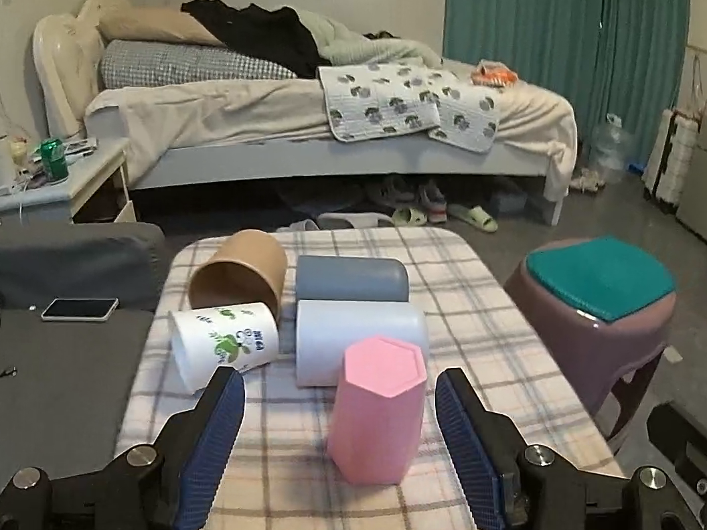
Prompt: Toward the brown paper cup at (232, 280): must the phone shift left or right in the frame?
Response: right

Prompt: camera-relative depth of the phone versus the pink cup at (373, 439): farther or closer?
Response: farther

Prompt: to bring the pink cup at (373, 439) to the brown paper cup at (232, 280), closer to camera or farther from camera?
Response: farther

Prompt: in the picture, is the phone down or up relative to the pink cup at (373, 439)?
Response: up

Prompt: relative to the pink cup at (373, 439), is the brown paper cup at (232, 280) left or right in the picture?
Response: left

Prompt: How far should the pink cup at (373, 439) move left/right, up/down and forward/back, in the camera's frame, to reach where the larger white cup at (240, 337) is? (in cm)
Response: left by 9.9 cm / up by 5.0 cm / forward by 8.3 cm

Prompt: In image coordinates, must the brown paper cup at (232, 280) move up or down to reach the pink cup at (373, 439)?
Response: down

